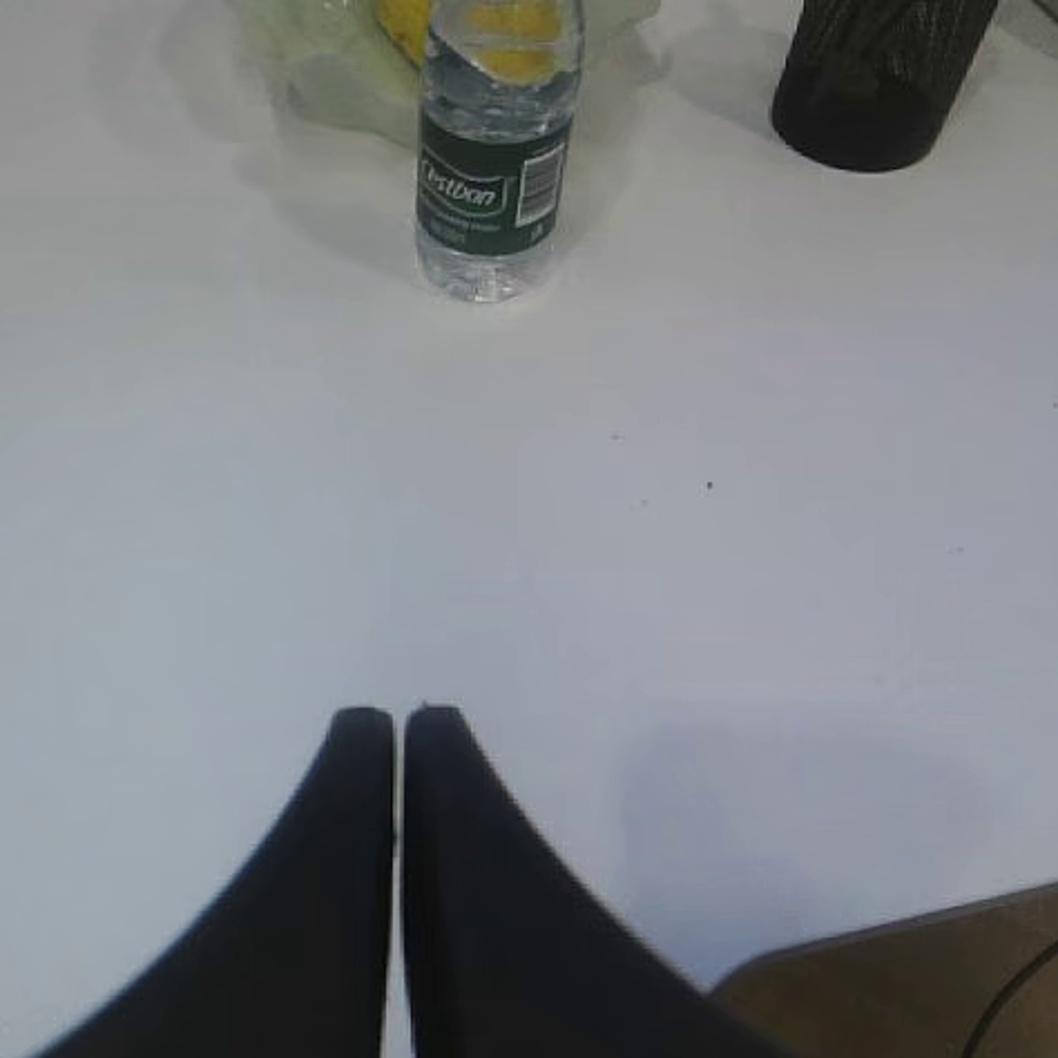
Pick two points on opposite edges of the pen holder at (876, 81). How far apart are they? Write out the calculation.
Actual size ≈ 7.8 cm
Edge pixels: (790, 44), (956, 97)
Size in the image = √((956 − 790)² + (97 − 44)²) = 174 px
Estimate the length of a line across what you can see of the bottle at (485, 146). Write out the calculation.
Actual size ≈ 5.7 cm
Edge pixels: (418, 141), (565, 154)
Size in the image = √((565 − 418)² + (154 − 141)²) = 148 px
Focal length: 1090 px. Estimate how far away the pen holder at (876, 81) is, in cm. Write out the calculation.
Depth = focal length × actual size ÷ size in the image = 1090 × 7.8 ÷ 174 = 48.9 cm
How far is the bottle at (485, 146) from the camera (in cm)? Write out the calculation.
Depth = focal length × actual size ÷ size in the image = 1090 × 5.7 ÷ 148 = 42.0 cm
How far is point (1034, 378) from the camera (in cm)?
45.0
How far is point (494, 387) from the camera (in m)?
0.45
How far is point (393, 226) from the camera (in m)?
0.51
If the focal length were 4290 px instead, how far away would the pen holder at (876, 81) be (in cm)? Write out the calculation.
Depth = focal length × actual size ÷ size in the image = 4290 × 7.8 ÷ 174 = 192.3 cm
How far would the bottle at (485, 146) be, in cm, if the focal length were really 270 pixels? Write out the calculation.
Depth = focal length × actual size ÷ size in the image = 270 × 5.7 ÷ 148 = 10.4 cm
